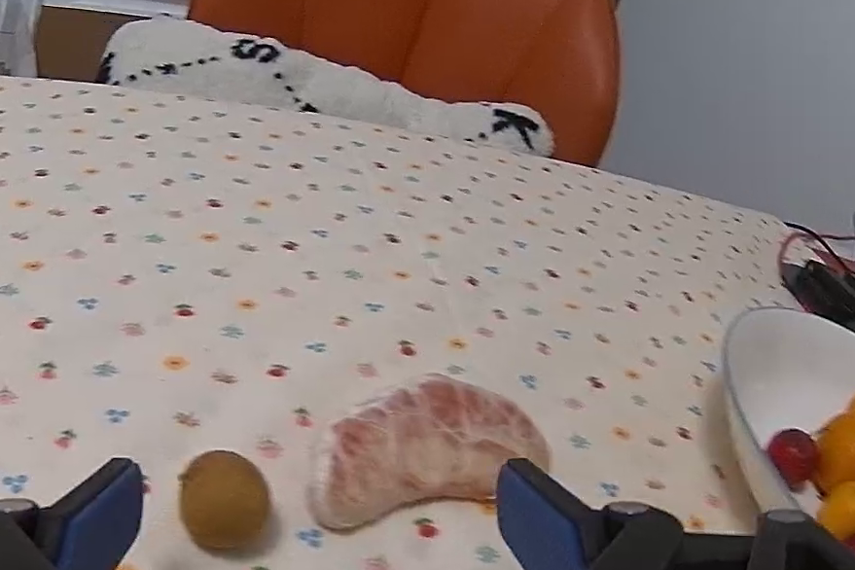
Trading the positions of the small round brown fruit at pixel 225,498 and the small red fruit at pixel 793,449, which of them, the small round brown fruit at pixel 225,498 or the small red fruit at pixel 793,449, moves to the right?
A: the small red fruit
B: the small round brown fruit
B
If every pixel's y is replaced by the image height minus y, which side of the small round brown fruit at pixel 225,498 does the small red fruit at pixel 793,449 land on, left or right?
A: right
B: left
A
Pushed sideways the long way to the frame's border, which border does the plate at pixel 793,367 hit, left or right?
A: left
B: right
A
